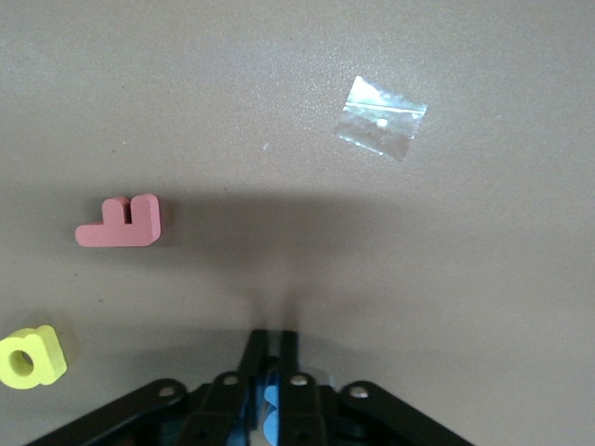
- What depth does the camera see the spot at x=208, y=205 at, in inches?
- Around 5.8 in.
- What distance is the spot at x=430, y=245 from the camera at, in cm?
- Somewhere near 15.0 cm.
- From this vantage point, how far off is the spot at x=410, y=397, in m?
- 0.162 m from the camera.
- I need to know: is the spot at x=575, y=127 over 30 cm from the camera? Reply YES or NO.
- NO
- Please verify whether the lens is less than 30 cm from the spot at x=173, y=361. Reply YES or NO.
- YES
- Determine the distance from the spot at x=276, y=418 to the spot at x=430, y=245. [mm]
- Somewhere around 92 mm.
